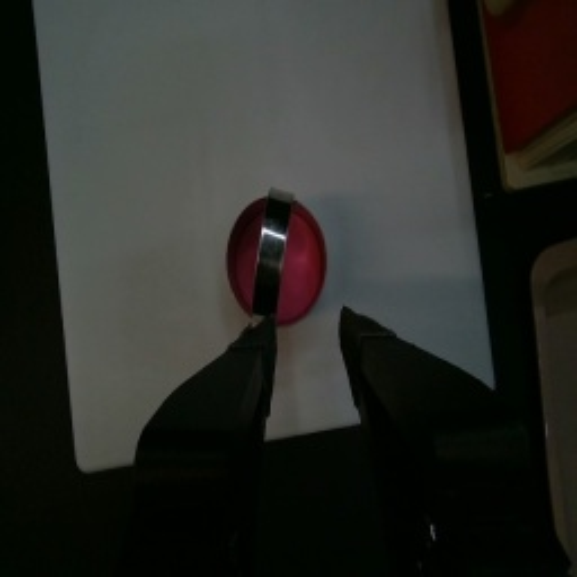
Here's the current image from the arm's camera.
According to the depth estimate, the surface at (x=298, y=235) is 0.223 m from the camera.
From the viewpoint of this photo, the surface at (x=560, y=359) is 0.220 m away.
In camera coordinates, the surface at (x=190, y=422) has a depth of 0.077 m.
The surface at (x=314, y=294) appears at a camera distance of 0.200 m.
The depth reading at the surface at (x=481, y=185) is 0.228 m.
